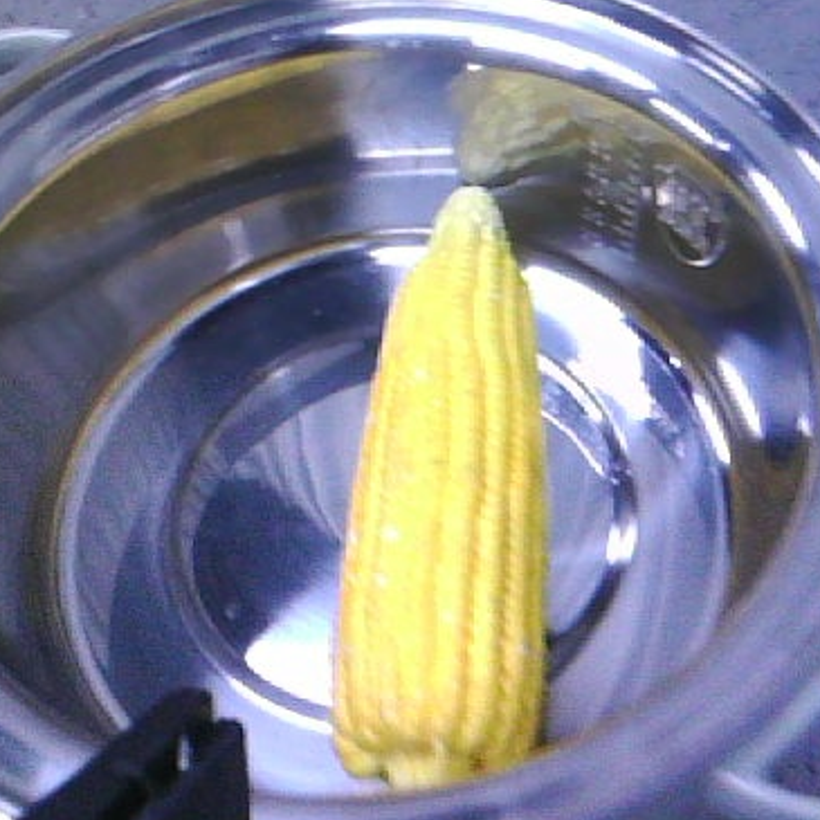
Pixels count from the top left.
The corn seen at x=445, y=551 — how far ahead of the fingertips along the approach axis (centimeters)?
=> 13.1
Please find the distance between the pot seen at x=90, y=358 and the gripper's fingertips. [centimeters]
=> 23.1
sideways move needed to align with the corn seen at x=445, y=551 (centimeters)? Count right as positive.
=> -2.0
